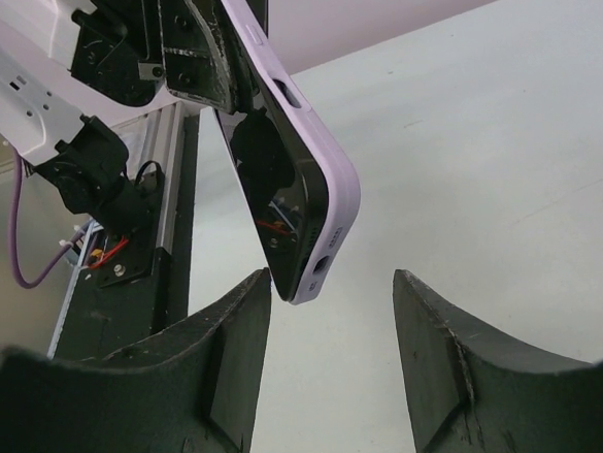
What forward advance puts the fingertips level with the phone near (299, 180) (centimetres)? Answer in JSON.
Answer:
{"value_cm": 1.0}
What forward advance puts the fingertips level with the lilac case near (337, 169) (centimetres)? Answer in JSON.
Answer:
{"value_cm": 1.0}
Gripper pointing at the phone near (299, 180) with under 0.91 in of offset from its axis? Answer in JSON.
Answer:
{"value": false}
